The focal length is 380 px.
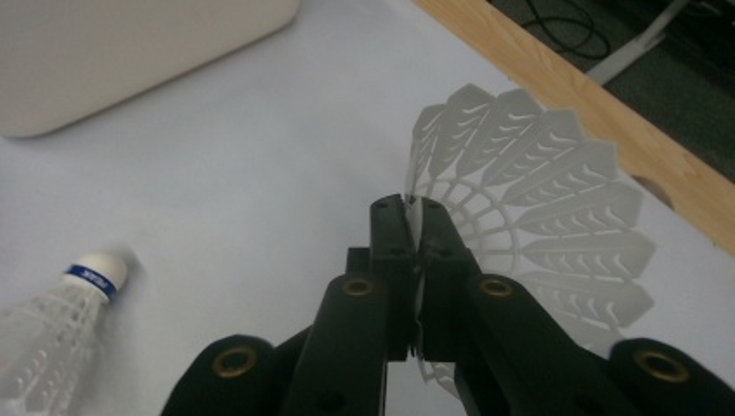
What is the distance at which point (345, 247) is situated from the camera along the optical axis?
0.243 metres

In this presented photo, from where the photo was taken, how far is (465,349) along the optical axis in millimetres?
72

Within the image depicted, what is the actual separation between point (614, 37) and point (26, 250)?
5.797ft

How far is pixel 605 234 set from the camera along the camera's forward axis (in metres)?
0.143

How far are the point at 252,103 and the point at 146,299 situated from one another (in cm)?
15.4

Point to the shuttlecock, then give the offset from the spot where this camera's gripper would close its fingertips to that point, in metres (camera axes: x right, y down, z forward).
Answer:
(536,200), offset (0.063, -0.010, 0.046)

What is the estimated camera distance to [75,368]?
0.175 metres

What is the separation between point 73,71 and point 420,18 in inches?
10.93

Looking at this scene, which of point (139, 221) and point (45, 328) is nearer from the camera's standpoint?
point (45, 328)

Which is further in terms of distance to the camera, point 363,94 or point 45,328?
point 363,94

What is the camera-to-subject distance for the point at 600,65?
1.277m

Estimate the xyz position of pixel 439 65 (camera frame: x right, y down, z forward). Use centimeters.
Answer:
(6.4, -12.5, 32.9)

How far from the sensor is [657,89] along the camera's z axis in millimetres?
1306

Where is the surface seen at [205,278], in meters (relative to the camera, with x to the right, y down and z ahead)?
(-0.096, 0.042, 0.224)

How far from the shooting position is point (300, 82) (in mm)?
300

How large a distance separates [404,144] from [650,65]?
1.540 m

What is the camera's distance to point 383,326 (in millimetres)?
62

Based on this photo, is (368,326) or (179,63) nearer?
(368,326)
